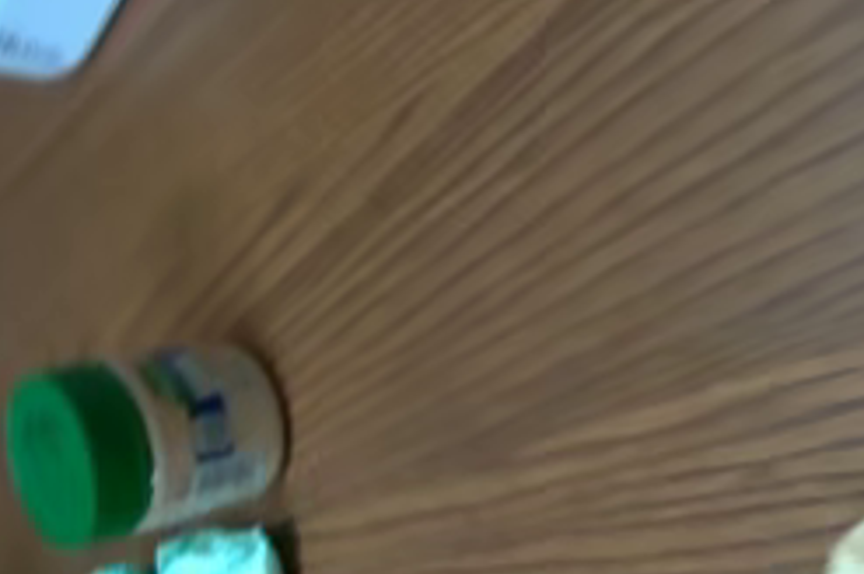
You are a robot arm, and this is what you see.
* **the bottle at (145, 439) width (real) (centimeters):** 6.1
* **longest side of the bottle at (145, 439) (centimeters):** 10.1
